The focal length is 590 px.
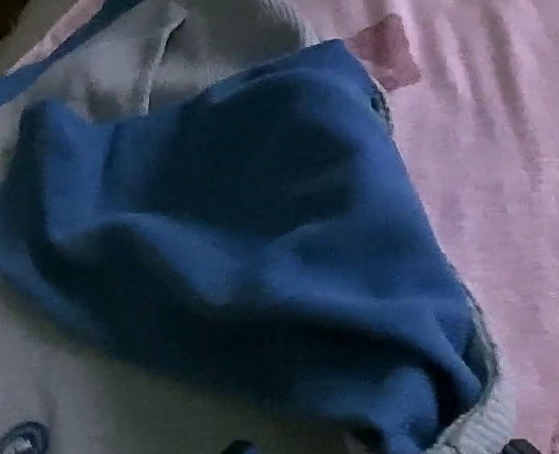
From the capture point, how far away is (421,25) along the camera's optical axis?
0.815 feet

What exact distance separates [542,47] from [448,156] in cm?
6.2

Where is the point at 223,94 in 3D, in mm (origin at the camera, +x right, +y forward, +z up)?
(-25, 254, 58)

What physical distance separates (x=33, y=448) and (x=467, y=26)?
0.894 ft

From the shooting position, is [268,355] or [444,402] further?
[268,355]

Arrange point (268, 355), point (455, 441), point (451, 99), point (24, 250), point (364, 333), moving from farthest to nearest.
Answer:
point (24, 250)
point (451, 99)
point (268, 355)
point (364, 333)
point (455, 441)

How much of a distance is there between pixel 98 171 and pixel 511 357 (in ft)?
0.756

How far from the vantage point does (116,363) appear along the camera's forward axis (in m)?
0.243

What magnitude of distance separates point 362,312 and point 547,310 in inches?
2.27

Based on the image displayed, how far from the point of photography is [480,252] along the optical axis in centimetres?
18.1

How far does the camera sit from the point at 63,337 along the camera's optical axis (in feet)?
0.899

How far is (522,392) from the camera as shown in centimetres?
15.3

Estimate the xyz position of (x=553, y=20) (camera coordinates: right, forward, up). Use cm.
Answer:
(10.7, 21.2, 8.8)

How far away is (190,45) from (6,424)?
22.6 cm

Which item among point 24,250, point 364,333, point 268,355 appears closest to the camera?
point 364,333

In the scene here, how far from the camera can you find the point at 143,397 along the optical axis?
0.739ft

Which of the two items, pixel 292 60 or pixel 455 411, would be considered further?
pixel 292 60

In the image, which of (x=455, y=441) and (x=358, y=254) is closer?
(x=455, y=441)

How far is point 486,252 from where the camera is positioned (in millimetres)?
180

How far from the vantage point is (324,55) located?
22.7 centimetres

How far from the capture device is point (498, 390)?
131mm

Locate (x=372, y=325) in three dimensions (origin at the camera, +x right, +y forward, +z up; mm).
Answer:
(24, 148, -25)

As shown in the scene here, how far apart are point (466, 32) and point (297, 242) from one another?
0.124 m
